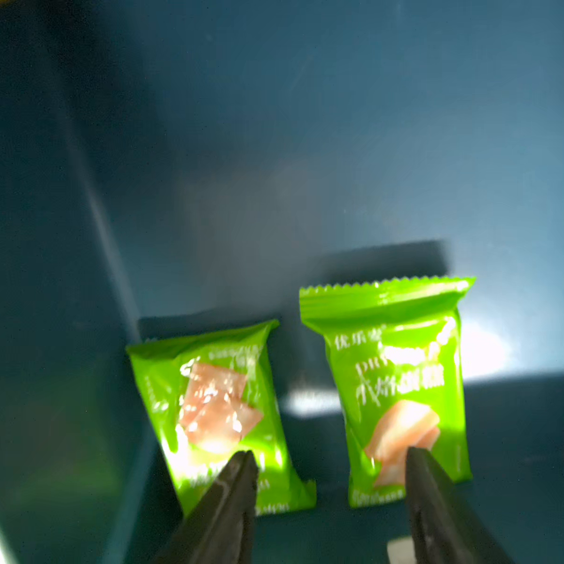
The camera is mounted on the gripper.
Would the green packet at (204, 377) remain out ahead of the end effector after it moves 40 millimetres forward? (Y/N)
Answer:
N
What lateral correction lines the TCP up with the green packet at (204, 377)?
Answer:
40 millimetres left
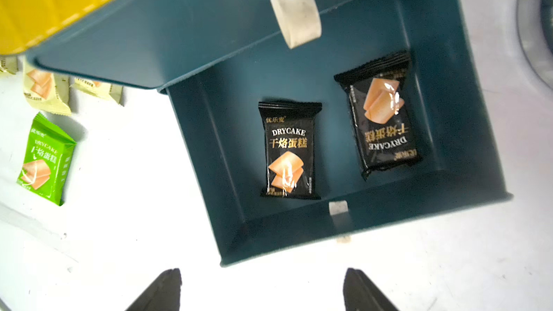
Would the green packet at (51, 146) remain out ahead of the end effector after it moves 290 millimetres forward? (Y/N)
Answer:
N
What lateral correction lines the TCP up with the green packet at (51, 146)?
Answer:
224 millimetres left
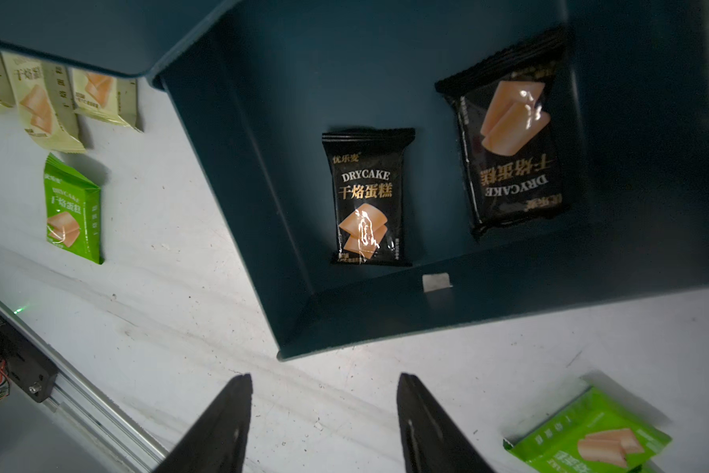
Would the pale yellow cookie packet at (103, 94) remain out ahead of the end effector after it moves 400 millimetres forward? (Y/N)
Answer:
N
What lateral correction lines the TCP up with the green packet at (74, 212)?
Answer:
224 millimetres left
